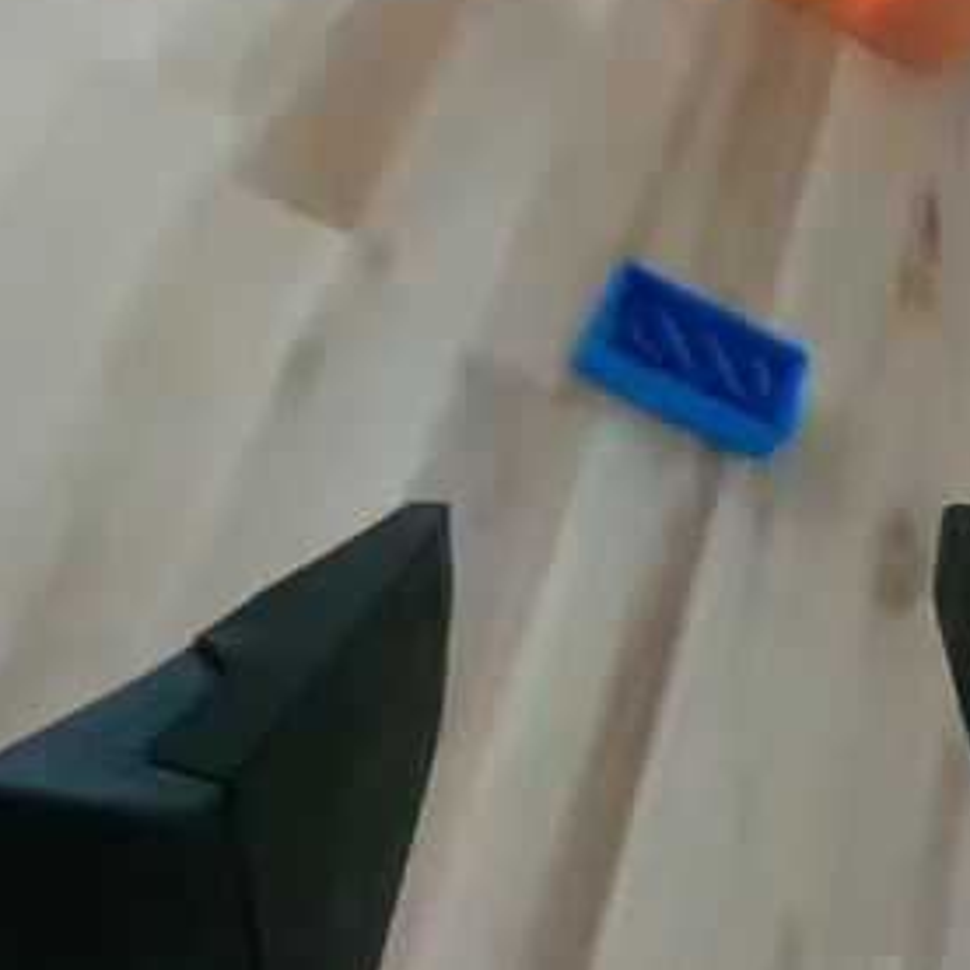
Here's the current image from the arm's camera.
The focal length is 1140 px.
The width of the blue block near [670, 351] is 1.4 inches.
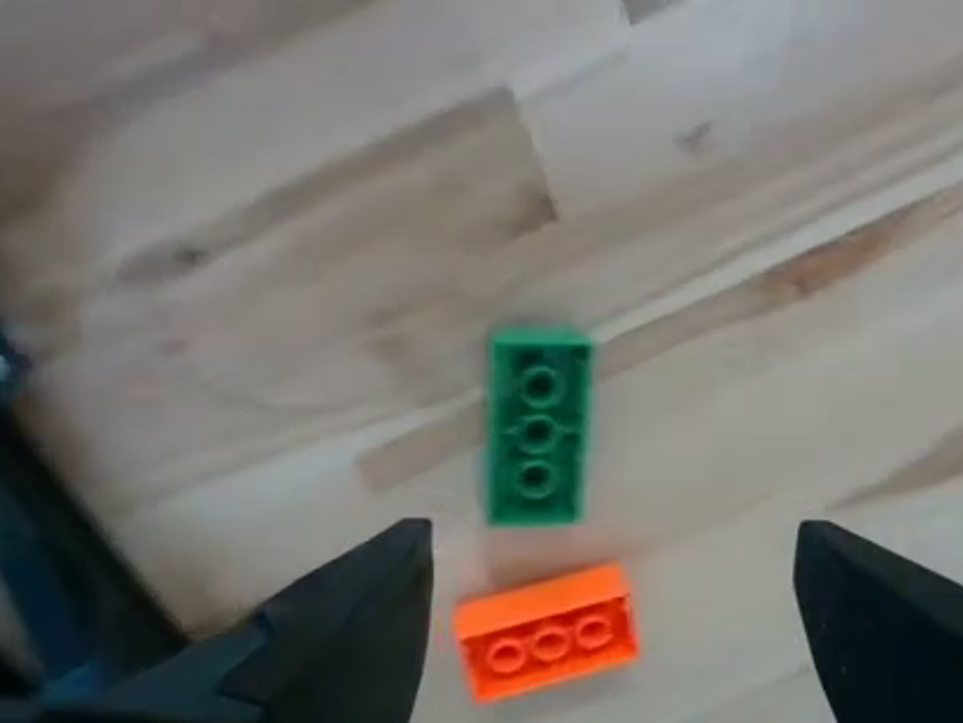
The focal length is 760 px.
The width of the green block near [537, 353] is 1.2 inches.
